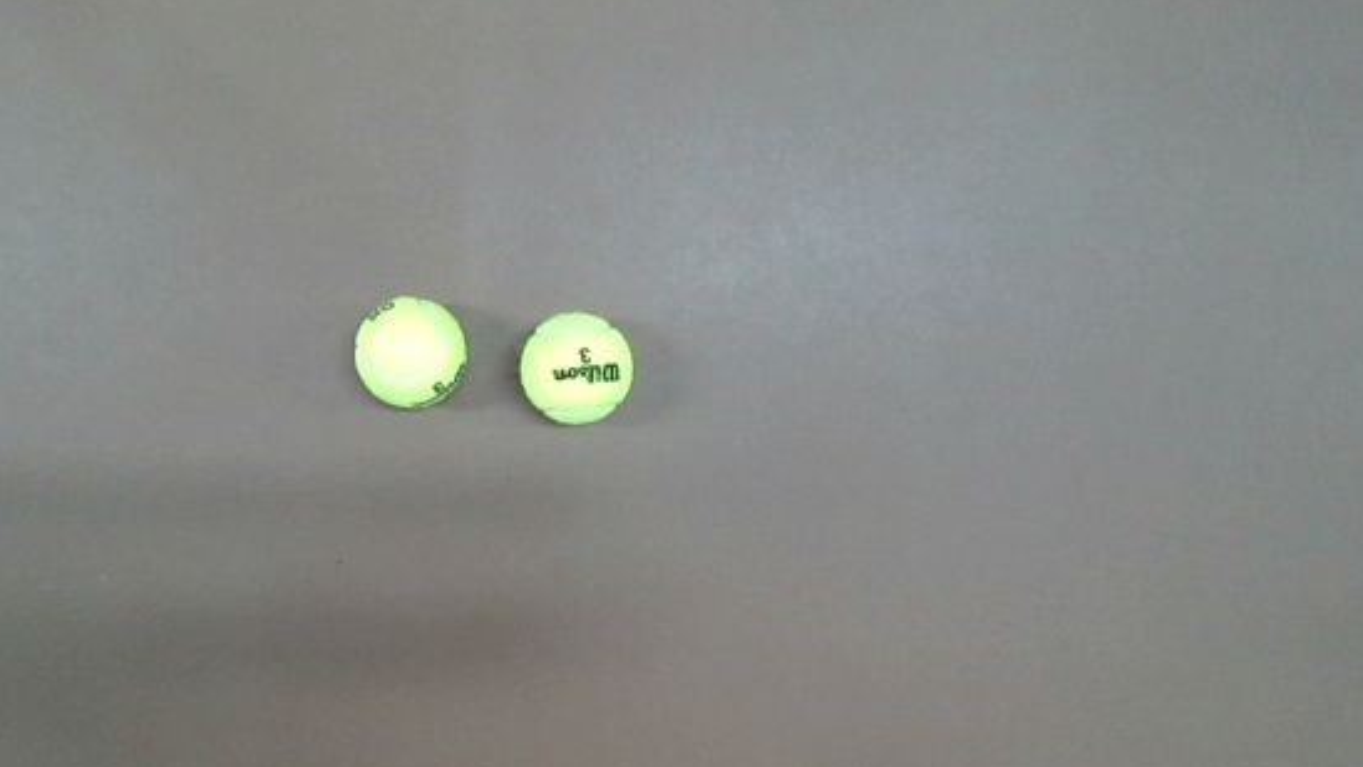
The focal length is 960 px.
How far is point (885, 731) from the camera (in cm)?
66.1
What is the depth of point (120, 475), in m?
0.641
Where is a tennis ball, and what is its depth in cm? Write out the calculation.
Location: (574, 356)
Edges: (520, 368), (631, 368)
Size in the image = 631 - 520 = 111 px
Physical size ~ 6.7 cm
Depth = focal length * physical size / size in the image = 960 * 6.7 / 111 = 57.9 cm
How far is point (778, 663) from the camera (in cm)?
65.5
